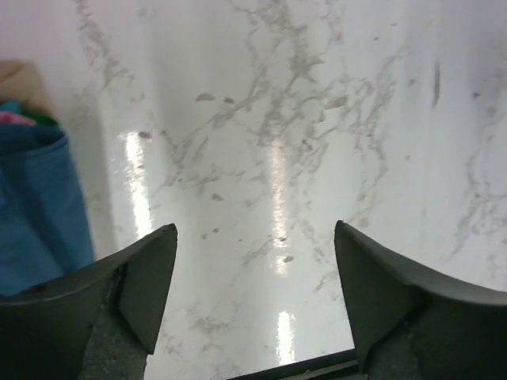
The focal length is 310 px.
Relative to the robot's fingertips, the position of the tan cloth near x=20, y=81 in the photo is higher.
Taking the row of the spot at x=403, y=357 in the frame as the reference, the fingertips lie above it.
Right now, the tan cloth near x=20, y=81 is 22.3 cm from the gripper tips.
